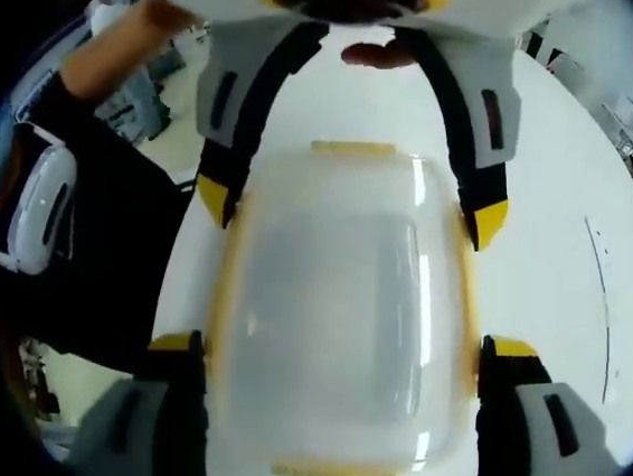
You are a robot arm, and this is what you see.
Along the camera's viewing axis, the surface at (523, 214) is 20 cm out.
The surface at (441, 154) lies at roughly 25 cm from the camera.
From where the picture was taken, the surface at (372, 93) is about 32 cm away.
